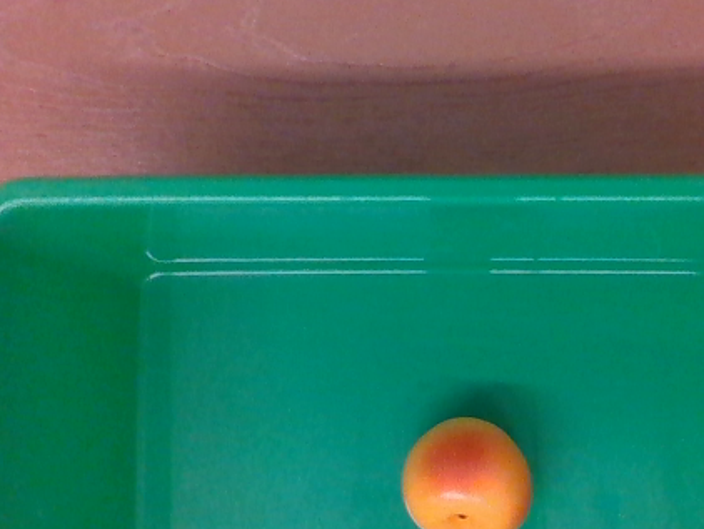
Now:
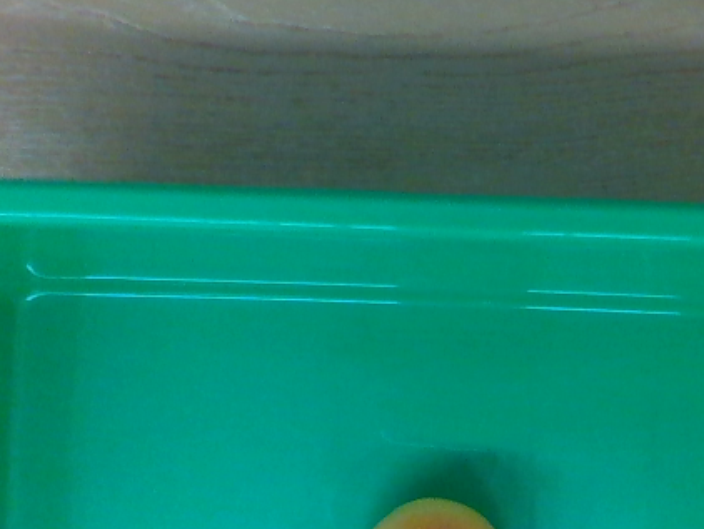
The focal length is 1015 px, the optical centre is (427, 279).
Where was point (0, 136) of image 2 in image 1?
[122, 155]
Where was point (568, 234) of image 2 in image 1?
[553, 202]
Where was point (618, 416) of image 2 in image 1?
[604, 353]
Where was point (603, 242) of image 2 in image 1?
[578, 208]
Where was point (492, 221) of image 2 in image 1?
[500, 195]
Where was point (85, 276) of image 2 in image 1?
[191, 259]
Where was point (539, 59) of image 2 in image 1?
[533, 80]
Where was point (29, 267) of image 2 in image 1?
[147, 253]
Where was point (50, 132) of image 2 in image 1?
[160, 151]
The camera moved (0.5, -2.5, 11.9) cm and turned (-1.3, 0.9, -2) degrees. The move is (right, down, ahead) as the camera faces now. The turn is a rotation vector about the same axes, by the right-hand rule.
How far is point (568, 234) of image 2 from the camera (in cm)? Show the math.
Match in image 1: (553, 202)
Lens distortion: small
Without the rotation = (553, 202) rotated by (1.3, -0.9, 2) degrees = (540, 183)
Shift in y = 183 - 234 = -51 px
Pixels from centre = 183 - 279 = -96 px
Depth = (focal length * move down - pixels from centre * move ahead) / shift = (1015 * (-2.5) - (-96) * 11.9) / (-51) = (-2537.5 - (-1142.4)) / (-51) = -1395.1 / (-51) = 27.4 cm
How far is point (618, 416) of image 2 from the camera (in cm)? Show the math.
Match in image 1: (604, 353)
Lens distortion: small
Without the rotation = (604, 353) rotated by (1.3, -0.9, 2) degrees = (585, 336)
Shift in y = 336 - 416 = -80 px
Pixels from centre = 336 - 279 = 57 px
Depth = (focal length * move down - pixels from centre * move ahead) / shift = (1015 * (-2.5) - 57 * 11.9) / (-80) = (-2537.5 - 678.3) / (-80) = -3215.8 / (-80) = 40.2 cm
